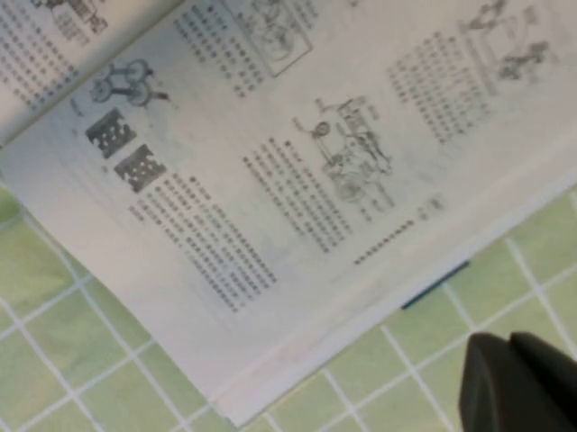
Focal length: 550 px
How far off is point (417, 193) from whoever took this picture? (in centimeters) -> About 28.8 cm.
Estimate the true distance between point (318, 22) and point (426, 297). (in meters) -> Roughly 0.158 m.
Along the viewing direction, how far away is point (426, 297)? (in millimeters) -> That's 307 mm.
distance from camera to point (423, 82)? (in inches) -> The camera is 10.7 in from point (423, 82).
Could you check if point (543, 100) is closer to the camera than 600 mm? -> yes
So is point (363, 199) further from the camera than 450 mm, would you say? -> no
